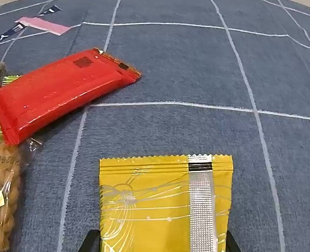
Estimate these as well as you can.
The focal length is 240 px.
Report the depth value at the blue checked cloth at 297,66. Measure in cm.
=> Around 21.3 centimetres.
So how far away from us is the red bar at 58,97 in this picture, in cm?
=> Around 15.4 centimetres.
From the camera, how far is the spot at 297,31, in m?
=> Around 0.265 metres.
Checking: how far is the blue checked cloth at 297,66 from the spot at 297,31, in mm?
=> Around 94 millimetres.
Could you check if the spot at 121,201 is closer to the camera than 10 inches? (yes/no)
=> Yes.
